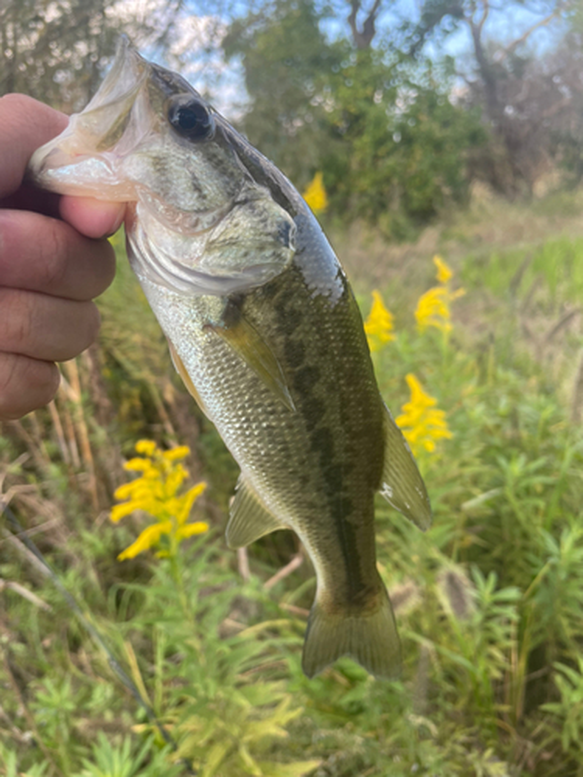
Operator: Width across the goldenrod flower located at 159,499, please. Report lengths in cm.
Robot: about 6.4 cm
